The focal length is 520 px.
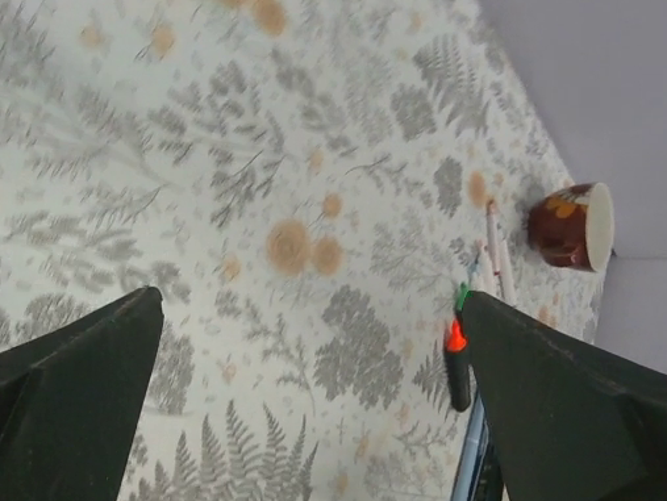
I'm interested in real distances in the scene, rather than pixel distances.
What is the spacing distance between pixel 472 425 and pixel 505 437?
48.7cm

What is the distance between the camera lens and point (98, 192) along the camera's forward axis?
26.3cm

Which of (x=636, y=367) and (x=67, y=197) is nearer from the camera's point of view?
(x=636, y=367)

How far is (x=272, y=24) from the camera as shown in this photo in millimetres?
347

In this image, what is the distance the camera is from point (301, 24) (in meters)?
0.37

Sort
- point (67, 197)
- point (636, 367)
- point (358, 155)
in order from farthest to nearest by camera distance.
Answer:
point (358, 155), point (67, 197), point (636, 367)

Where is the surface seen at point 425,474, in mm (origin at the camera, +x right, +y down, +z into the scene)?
(90, 218, 510)

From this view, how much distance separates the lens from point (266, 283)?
351 mm

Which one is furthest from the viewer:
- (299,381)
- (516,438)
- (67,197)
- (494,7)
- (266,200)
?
(494,7)

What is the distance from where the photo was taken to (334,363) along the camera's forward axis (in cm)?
40.6

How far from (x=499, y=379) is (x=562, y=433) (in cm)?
3.1

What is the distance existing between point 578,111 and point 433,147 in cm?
30.0

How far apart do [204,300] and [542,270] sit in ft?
1.80

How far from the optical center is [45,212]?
0.24 meters

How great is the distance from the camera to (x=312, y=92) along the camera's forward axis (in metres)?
0.38

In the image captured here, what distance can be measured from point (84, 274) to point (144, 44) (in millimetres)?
130

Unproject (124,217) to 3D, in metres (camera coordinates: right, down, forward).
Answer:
(-0.113, -0.018, 0.274)

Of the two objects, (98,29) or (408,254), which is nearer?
(98,29)

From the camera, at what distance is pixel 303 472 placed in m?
0.38

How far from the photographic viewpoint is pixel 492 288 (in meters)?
0.58

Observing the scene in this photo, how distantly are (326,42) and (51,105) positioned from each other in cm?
21.3

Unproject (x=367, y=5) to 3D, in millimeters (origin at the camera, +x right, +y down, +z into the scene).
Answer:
(28, -202, 421)

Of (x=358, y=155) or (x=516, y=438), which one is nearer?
(x=516, y=438)
